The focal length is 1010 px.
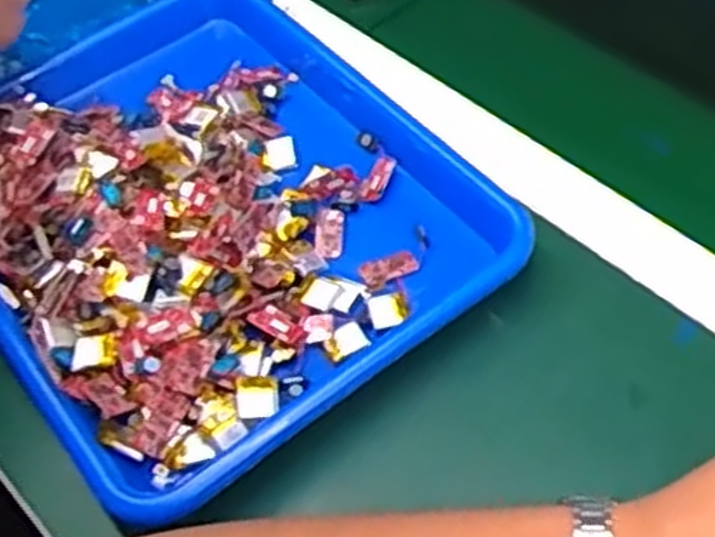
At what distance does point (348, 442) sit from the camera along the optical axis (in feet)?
1.587

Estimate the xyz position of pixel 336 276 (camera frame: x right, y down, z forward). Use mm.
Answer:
(-11, 4, 543)

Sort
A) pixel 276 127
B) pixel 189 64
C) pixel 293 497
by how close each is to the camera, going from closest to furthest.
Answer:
pixel 293 497, pixel 276 127, pixel 189 64

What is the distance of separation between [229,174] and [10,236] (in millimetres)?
119

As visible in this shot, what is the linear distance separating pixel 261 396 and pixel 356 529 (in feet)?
0.346

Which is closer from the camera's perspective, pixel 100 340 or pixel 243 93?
pixel 100 340

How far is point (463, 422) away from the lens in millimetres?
486

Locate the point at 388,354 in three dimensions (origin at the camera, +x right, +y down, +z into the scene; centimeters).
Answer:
(1.5, 4.2, 48.9)

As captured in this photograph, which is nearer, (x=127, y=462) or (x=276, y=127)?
(x=127, y=462)

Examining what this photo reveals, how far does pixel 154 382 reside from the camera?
0.498m

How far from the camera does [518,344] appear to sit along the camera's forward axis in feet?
1.673

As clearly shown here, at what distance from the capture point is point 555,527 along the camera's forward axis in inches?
15.36

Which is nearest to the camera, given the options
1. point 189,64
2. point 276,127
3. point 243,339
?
point 243,339

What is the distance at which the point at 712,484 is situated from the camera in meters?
0.386

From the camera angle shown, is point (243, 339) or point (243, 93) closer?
point (243, 339)

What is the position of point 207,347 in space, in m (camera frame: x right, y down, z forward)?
(-0.072, 0.038, 0.504)

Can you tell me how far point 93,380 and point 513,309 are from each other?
21.0 cm

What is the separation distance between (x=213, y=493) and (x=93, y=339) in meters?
0.107

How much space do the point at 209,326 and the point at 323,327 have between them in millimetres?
57

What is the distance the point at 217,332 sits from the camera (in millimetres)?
517

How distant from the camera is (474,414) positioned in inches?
19.24

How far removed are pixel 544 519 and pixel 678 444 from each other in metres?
0.111

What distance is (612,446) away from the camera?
475 mm
